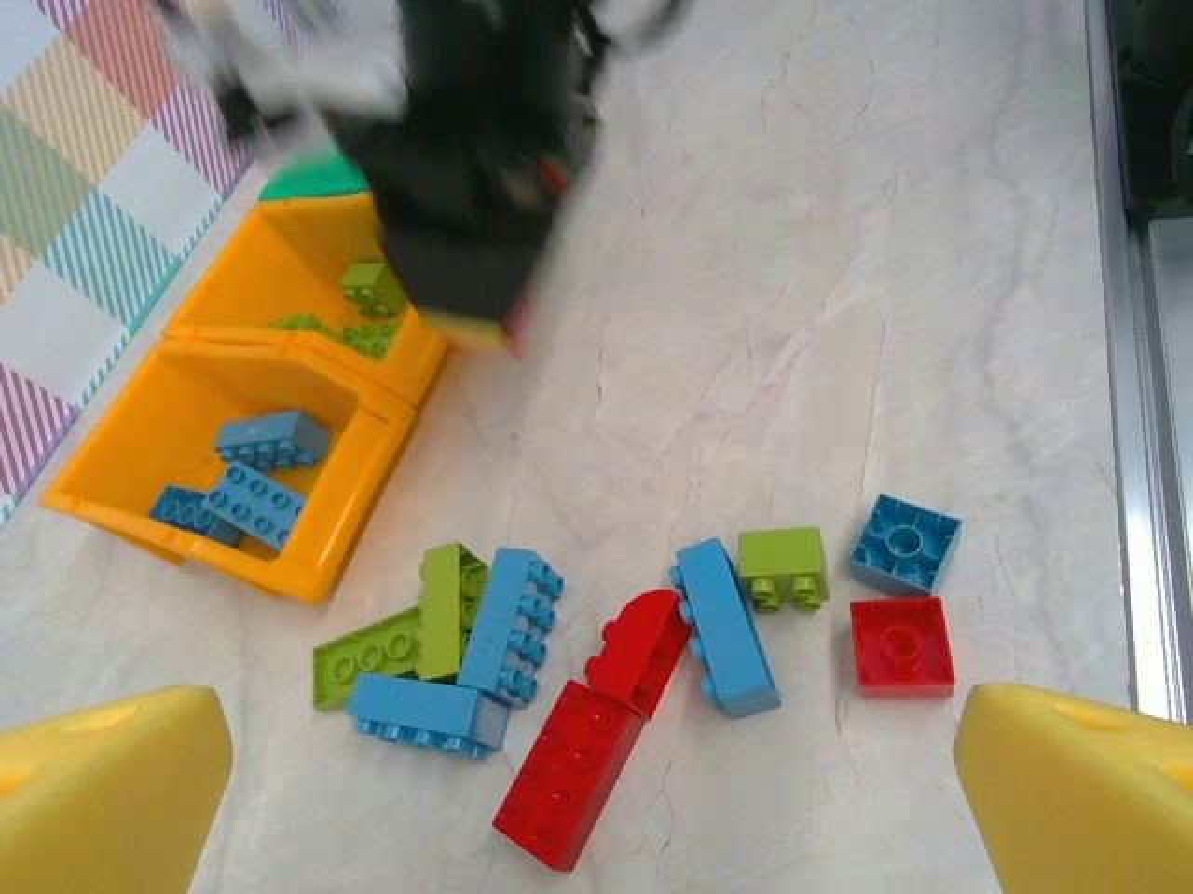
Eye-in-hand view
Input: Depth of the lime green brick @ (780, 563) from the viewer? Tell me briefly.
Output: The distance from the camera to the lime green brick @ (780, 563) is 28.3 centimeters.
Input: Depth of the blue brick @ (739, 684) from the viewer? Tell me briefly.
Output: The distance from the camera to the blue brick @ (739, 684) is 26.5 centimeters.
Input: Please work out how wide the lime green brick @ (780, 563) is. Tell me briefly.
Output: Side to side, the width of the lime green brick @ (780, 563) is about 3.2 centimeters.
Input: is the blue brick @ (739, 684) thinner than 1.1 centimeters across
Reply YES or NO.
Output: NO
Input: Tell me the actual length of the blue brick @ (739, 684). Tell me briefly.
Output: The longest side of the blue brick @ (739, 684) is approximately 6.8 centimeters.
